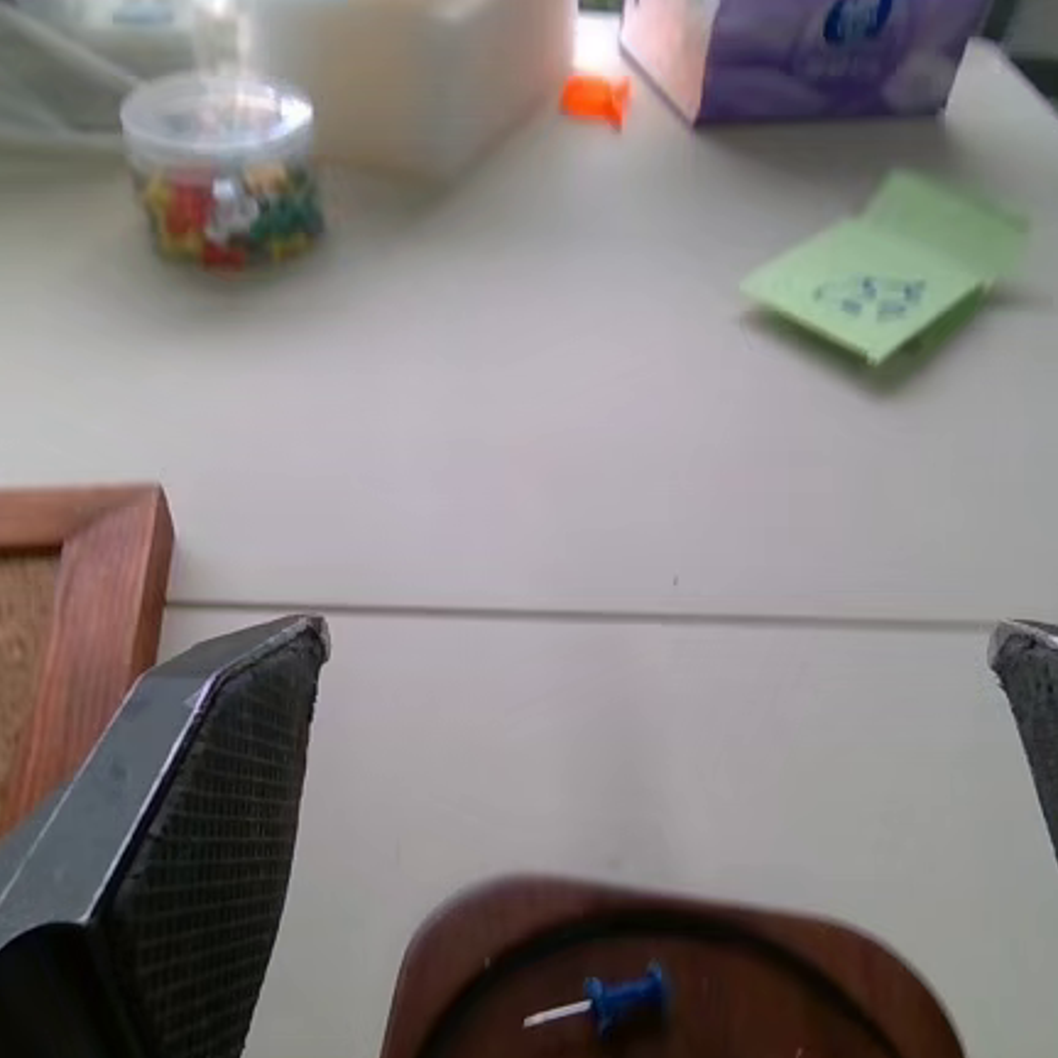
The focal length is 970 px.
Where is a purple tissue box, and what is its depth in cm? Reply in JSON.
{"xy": [799, 47], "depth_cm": 40.0}
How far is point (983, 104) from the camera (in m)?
0.47
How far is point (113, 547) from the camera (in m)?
0.21
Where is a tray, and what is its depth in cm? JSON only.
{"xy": [677, 1039], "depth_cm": 15.0}
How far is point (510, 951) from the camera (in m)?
0.16
